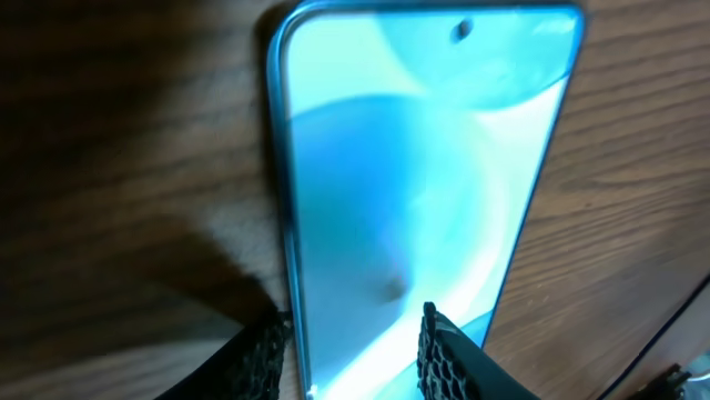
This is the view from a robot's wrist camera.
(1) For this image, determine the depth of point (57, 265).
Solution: 6.4 cm
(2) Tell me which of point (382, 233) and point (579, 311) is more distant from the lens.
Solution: Point (579, 311)
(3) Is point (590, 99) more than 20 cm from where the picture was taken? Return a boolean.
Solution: False
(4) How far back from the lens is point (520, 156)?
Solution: 9.4 cm
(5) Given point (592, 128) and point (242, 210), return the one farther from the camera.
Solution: Point (592, 128)
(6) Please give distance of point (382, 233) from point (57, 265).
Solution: 6.4 cm
